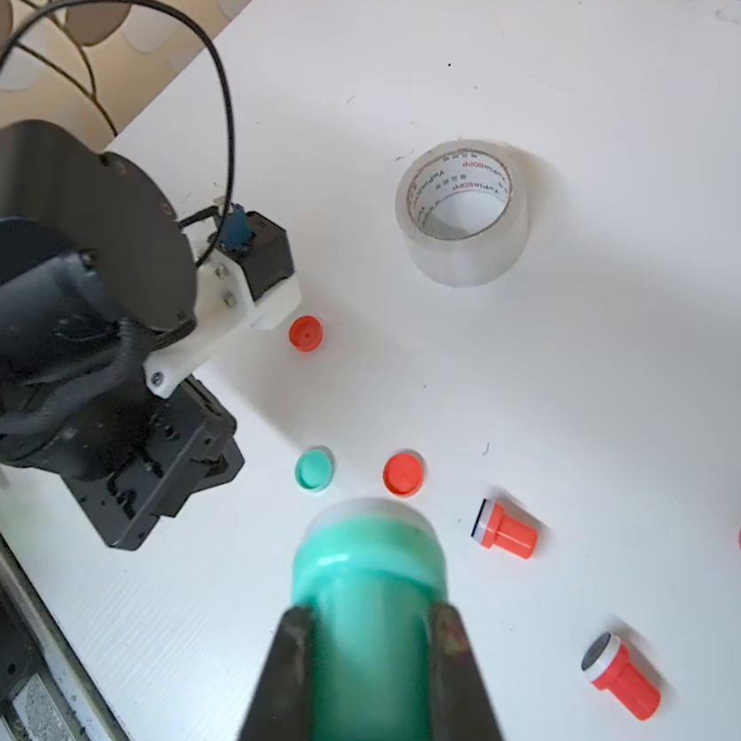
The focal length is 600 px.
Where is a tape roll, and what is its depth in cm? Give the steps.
Location: (459, 190)
Endpoints: (451, 142), (473, 286)
Span in pixels = √((473 − 451)² + (286 − 142)²) = 146 px
True span ≈ 10.8 cm
Depth = focal length × true span ÷ span in pixels = 600 × 10.8 ÷ 146 = 44.4 cm
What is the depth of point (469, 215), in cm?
48.3
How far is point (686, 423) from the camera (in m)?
0.374
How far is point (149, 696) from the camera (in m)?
0.384
